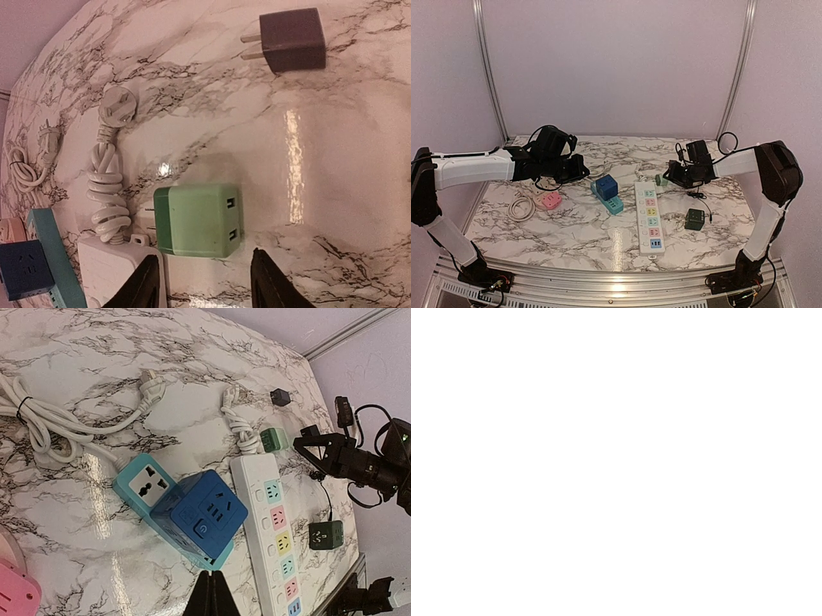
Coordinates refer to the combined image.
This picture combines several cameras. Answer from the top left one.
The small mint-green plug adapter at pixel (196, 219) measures 5.2 centimeters across.
